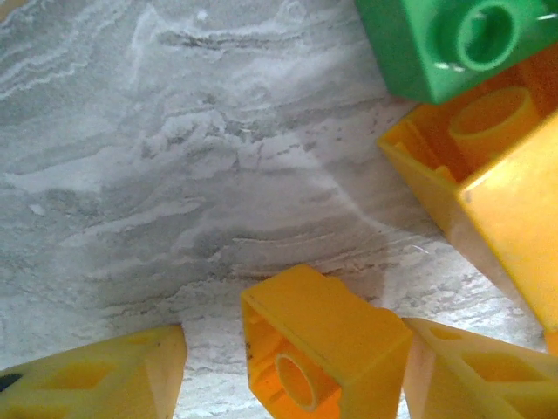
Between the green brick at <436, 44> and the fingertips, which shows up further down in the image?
the fingertips
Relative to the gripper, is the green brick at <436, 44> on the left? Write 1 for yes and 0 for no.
0
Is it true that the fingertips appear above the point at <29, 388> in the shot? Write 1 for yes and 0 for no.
1
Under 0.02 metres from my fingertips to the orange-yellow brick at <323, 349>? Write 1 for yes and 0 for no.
0
